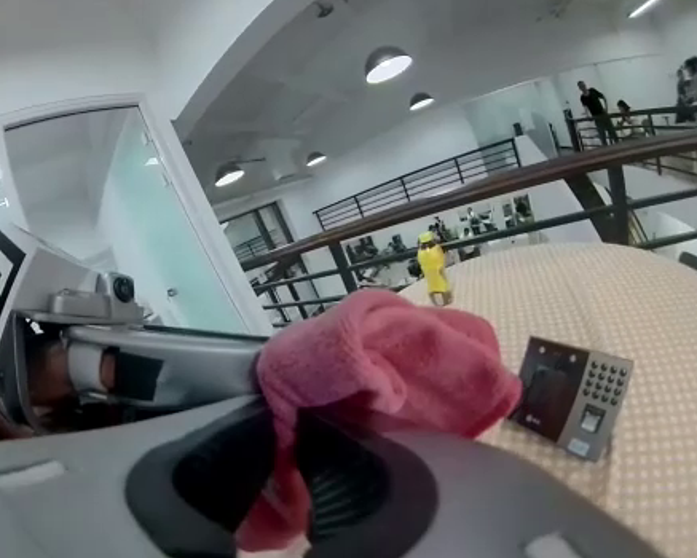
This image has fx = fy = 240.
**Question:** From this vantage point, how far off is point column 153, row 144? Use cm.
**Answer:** 120.8 cm

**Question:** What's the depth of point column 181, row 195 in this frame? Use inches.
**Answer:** 53.4 in

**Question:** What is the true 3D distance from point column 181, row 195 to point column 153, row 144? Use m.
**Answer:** 0.459 m

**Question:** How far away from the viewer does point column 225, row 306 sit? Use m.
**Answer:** 1.675 m

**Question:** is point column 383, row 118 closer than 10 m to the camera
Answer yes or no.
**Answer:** yes

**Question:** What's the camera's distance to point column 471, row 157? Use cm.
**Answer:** 588.4 cm

